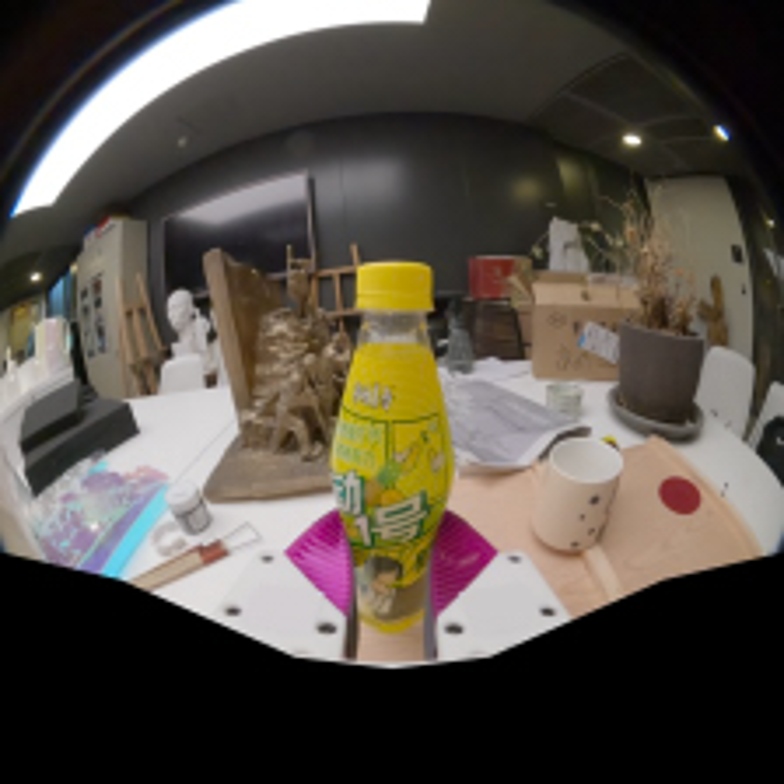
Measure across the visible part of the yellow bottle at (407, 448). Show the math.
Physical size: about 4.2 cm
Edges: (334, 448), (449, 448)
Apparent size = 449 - 334 = 115 px
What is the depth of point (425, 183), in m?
2.052
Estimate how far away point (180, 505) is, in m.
0.315
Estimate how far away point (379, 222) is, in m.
2.151
